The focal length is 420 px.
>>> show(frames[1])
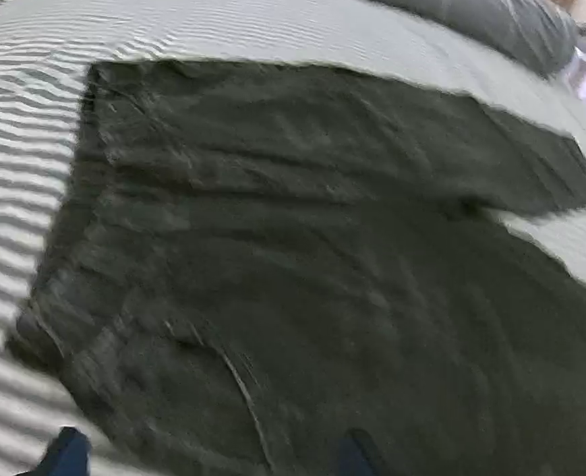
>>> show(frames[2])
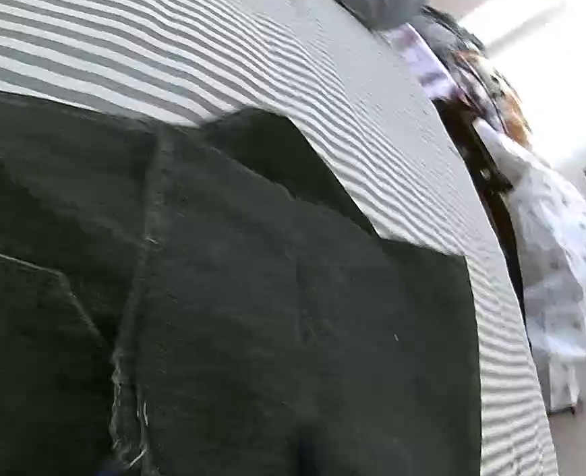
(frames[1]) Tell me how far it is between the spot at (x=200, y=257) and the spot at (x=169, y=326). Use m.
about 0.052 meters

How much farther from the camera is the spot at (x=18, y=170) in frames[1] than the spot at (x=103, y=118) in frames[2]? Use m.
0.107 meters

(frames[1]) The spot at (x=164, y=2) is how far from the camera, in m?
about 0.579 meters

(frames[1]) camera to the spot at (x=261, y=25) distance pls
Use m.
about 0.560 meters

